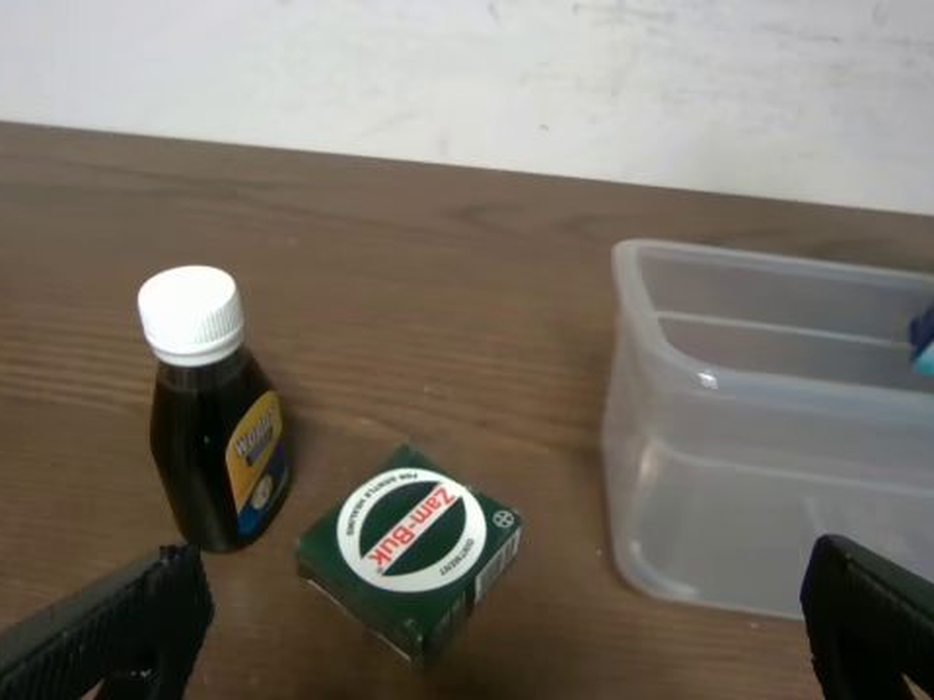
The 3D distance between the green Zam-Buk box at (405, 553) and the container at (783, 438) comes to 13.5 cm.
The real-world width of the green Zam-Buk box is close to 6.3 cm.
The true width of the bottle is 4.3 cm.
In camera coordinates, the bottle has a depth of 21.5 cm.
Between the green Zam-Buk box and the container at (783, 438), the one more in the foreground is the container.
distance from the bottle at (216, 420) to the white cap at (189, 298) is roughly 4.3 cm
